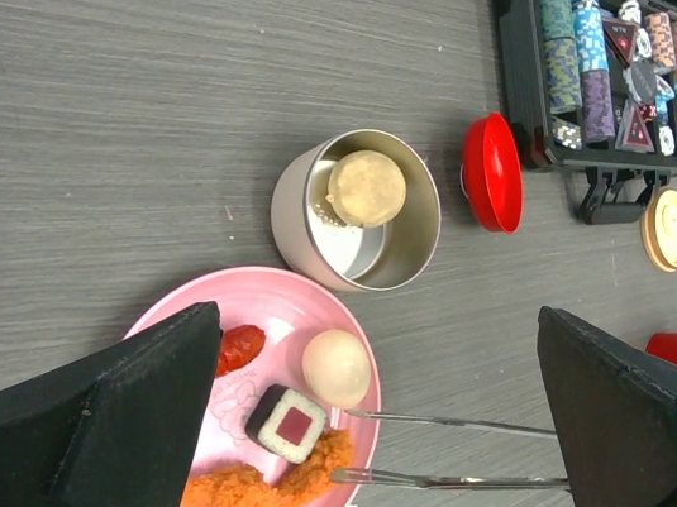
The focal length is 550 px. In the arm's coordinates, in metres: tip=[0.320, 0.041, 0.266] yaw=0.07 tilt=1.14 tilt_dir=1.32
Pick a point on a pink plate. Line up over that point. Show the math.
Pink plate: pixel (268, 297)
Spot straight below the gripper: (158, 326)
Error right in the picture ≈ 0.069 m
Error up in the picture ≈ 0.021 m
Picture right, in the arm's axes = (cos(yaw), sin(yaw)) = (cos(0.07), sin(0.07)) = (0.998, 0.070)
Picture up, in the arm's axes = (-sin(yaw), cos(yaw)) = (-0.070, 0.998)
Move = error right × picture right + error up × picture up = 0.069 × (0.998, 0.070) + 0.021 × (-0.070, 0.998) = (0.067, 0.026) m
Target = tip + move = (0.320, 0.041) + (0.067, 0.026) = (0.387, 0.067) m
Distance to move = √(0.067² + 0.026²) = 0.072 m
Lined up already (within 0.02 m)? 0.072 ≥ 0.02, so no
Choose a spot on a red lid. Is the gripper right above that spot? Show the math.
Red lid: pixel (487, 202)
Spot straight below the gripper: (158, 326)
Error right in the picture ≈ 0.246 m
Error up in the picture ≈ 0.107 m
Picture right, in the arm's axes = (cos(yaw), sin(yaw)) = (cos(0.07), sin(0.07)) = (0.998, 0.070)
Picture up, in the arm's axes = (-sin(yaw), cos(yaw)) = (-0.070, 0.998)
Move = error right × picture right + error up × picture up = 0.246 × (0.998, 0.070) + 0.107 × (-0.070, 0.998) = (0.238, 0.124) m
Target = tip + move = (0.320, 0.041) + (0.238, 0.124) = (0.558, 0.165) m
Distance to move = √(0.238² + 0.124²) = 0.268 m
Lined up (within 0.02 m)? 0.268 ≥ 0.02, so no
